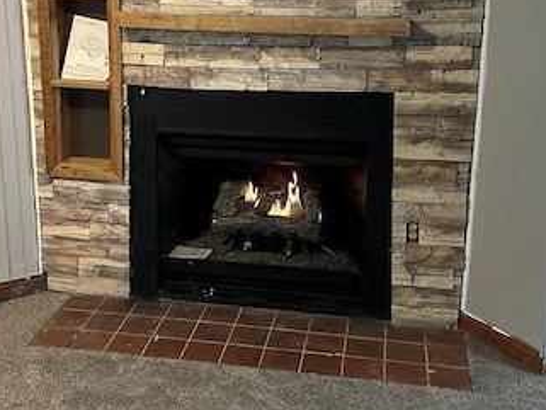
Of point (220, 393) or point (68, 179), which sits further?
point (68, 179)

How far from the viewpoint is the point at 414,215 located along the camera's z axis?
3017 millimetres

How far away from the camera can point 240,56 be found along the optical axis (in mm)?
2905

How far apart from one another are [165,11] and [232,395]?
1449 mm

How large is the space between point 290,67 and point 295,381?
1160mm

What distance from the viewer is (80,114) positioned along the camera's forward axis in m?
3.26

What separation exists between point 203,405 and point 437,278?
1.08 meters

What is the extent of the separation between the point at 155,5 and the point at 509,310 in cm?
177

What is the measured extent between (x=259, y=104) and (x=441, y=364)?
118 cm

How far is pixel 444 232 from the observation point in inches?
119

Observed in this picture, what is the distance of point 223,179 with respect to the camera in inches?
138

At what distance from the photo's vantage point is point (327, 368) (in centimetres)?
283

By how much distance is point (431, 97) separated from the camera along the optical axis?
9.37 feet

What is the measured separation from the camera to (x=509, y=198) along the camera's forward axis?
9.26 feet

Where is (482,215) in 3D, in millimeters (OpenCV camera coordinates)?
(791, 32, 2937)

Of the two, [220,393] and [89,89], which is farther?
[89,89]

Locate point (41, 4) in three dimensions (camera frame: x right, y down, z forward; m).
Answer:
(-0.93, -0.81, 2.92)

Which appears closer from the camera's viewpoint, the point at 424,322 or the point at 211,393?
the point at 211,393

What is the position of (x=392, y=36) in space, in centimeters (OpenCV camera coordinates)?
(44, -63, 279)

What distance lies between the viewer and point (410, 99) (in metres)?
2.87

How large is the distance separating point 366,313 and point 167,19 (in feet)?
4.70
